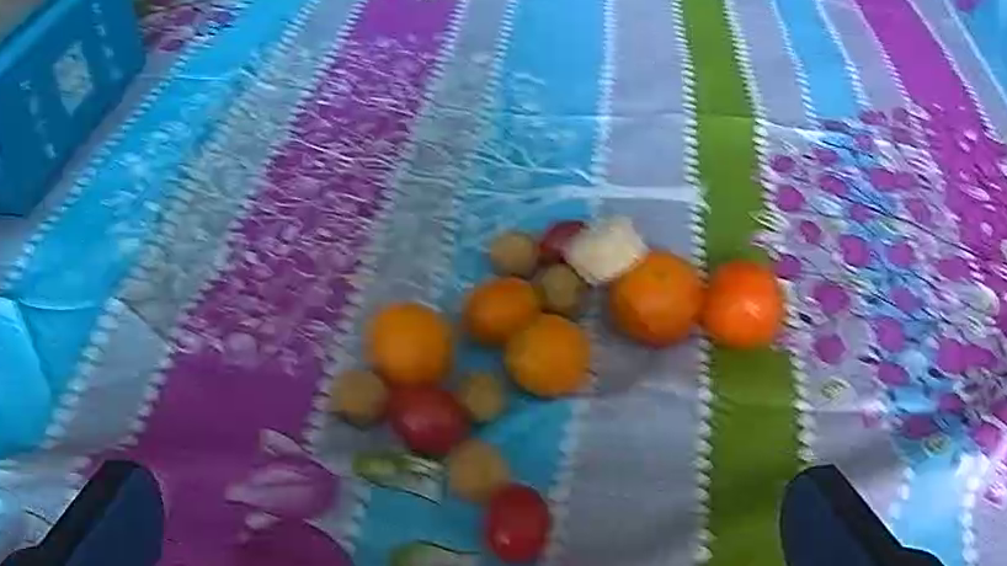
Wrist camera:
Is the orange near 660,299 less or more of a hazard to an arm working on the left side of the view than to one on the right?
less
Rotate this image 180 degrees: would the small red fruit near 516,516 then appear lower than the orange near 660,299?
no
